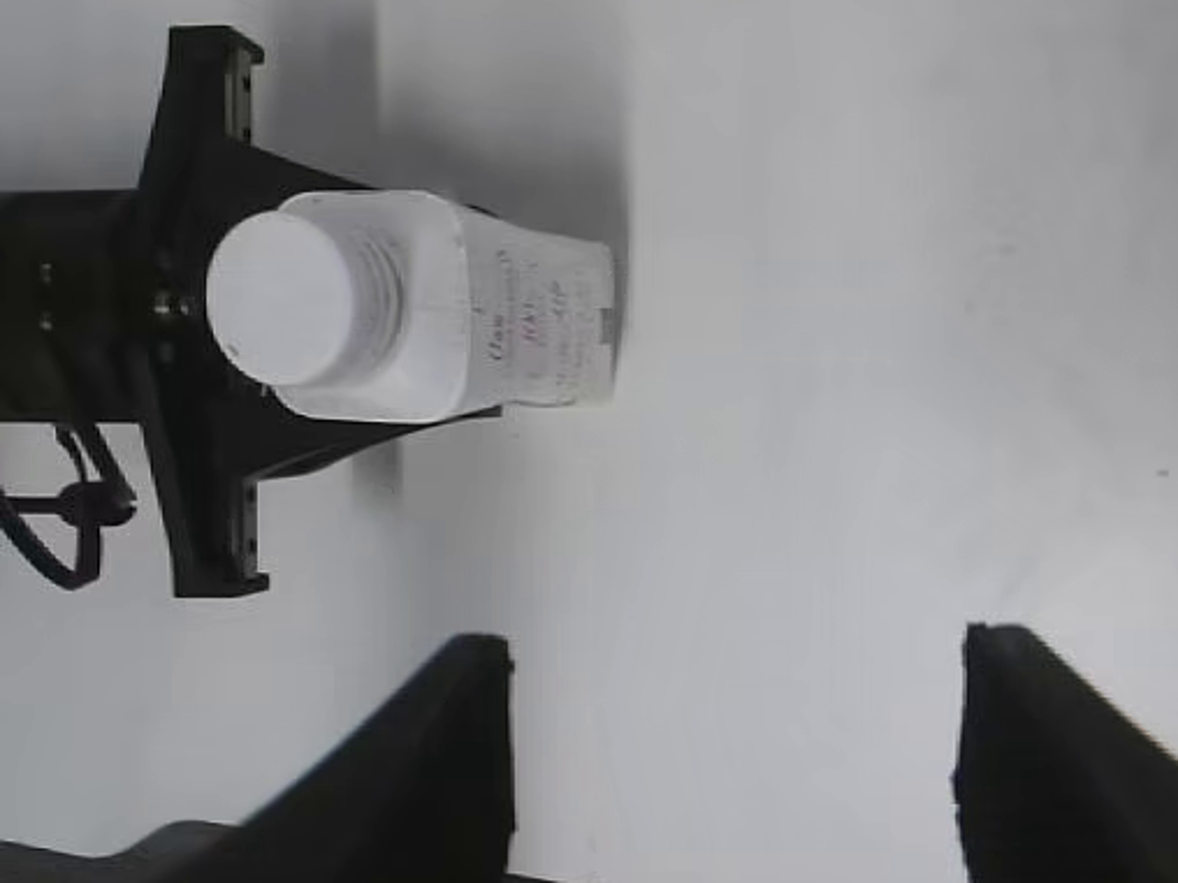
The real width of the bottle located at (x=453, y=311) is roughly 6 cm.
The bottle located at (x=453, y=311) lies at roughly 29 cm from the camera.
